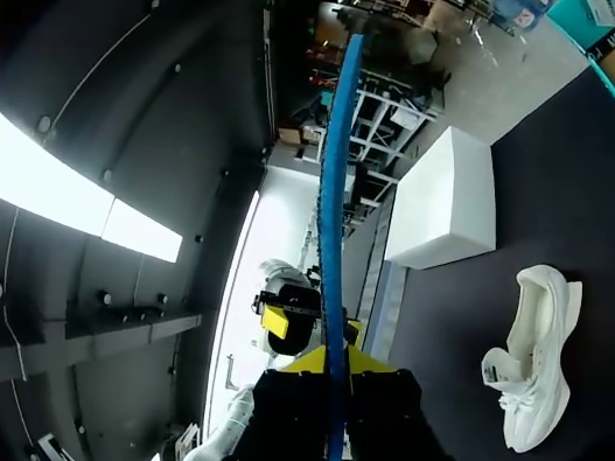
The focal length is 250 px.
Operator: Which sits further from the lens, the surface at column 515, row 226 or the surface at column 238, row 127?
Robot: surface at column 238, row 127
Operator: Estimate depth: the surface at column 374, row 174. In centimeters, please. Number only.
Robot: 375
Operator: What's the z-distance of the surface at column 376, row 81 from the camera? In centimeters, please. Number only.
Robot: 286
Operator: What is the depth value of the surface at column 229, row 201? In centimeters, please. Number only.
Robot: 515
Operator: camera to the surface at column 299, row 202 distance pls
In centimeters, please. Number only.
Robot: 522
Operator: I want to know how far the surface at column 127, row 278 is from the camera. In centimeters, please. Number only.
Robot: 255
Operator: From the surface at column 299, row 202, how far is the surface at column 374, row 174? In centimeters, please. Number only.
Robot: 193
